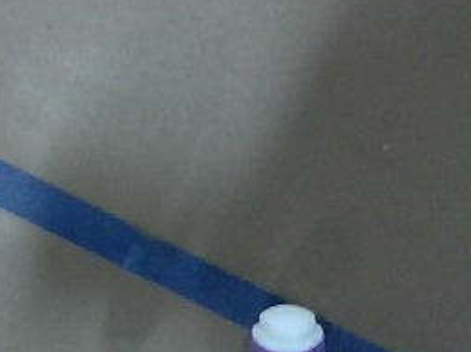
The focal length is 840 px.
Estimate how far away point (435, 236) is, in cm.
18.5
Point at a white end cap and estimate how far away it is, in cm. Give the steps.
Pixel: (285, 331)
Edge pixels: (252, 330), (322, 330)
Apparent size = 322 - 252 = 70 px
True size: about 1.5 cm
Distance = focal length * true size / apparent size = 840 * 1.5 / 70 = 18.0 cm
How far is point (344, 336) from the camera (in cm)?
19.0
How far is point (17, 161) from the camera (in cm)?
18.5
